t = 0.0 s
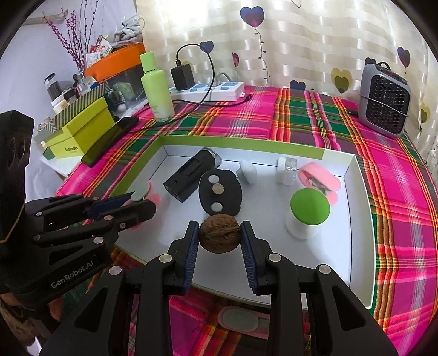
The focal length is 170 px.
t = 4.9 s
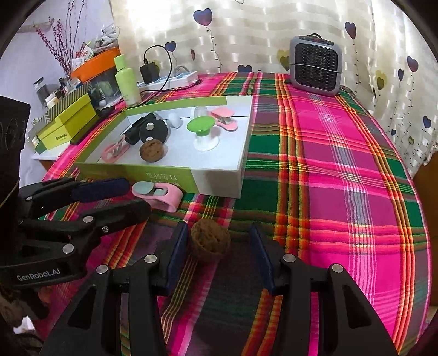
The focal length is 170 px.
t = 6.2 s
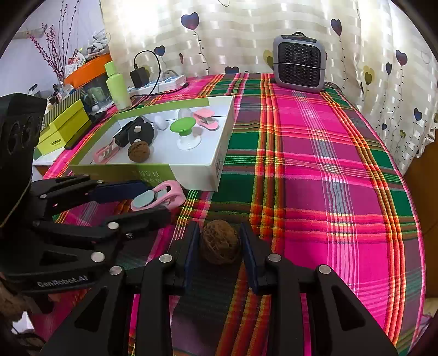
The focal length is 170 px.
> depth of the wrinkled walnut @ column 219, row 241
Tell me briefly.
10.2 cm from the camera.
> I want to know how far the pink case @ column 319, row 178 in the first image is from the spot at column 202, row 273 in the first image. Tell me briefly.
~13.4 cm
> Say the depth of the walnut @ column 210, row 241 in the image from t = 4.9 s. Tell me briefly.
10.6 cm or so.
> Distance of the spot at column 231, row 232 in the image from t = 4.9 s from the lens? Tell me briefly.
That's 13.0 cm.
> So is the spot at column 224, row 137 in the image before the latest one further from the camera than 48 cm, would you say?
no
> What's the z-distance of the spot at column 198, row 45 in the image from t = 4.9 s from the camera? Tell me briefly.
Around 41.7 cm.
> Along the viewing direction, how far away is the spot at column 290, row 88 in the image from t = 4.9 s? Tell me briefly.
Roughly 31.5 cm.
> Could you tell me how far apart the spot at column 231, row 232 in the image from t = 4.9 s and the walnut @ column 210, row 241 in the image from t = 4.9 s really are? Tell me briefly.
2.9 cm
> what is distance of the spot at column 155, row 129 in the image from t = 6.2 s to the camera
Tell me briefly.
Depth: 26.2 cm.
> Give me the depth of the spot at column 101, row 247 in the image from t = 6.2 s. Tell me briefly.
Around 7.4 cm.
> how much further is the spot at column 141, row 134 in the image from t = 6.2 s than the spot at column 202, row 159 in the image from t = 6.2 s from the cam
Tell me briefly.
Depth difference is 3.4 cm.
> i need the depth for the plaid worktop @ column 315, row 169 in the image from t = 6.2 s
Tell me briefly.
Roughly 15.7 cm from the viewpoint.
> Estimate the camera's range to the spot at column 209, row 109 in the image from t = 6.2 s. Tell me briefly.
I'd say 22.1 cm.
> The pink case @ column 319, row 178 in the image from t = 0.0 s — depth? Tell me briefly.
Roughly 13.8 cm.
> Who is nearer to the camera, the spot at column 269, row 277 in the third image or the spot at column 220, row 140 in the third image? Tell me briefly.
It's the spot at column 269, row 277 in the third image.
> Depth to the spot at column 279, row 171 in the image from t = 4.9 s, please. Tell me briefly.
Estimated at 16.0 cm.
